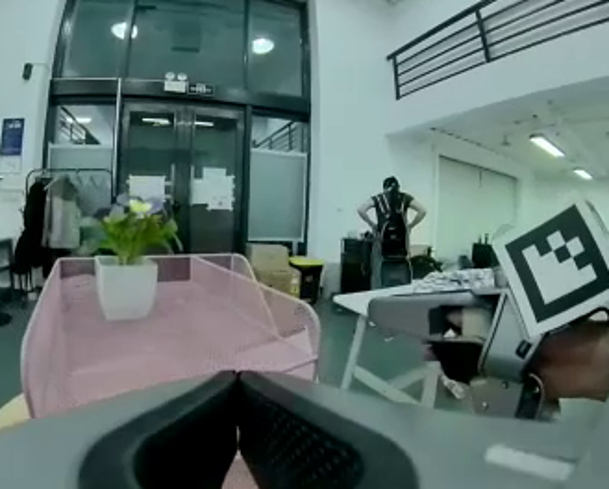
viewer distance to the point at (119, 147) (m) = 2.72
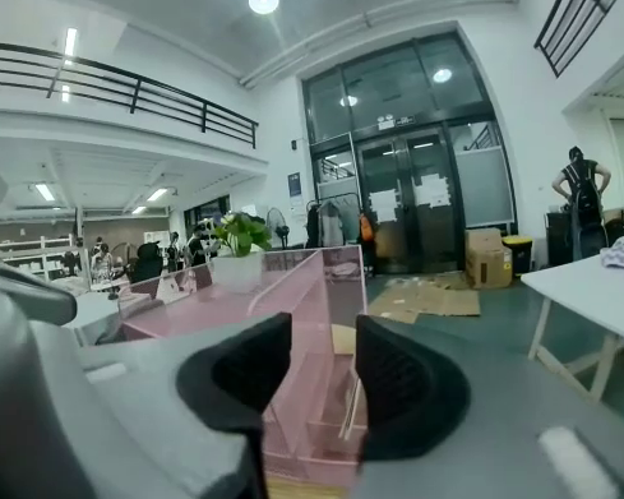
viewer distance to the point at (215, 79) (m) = 2.92
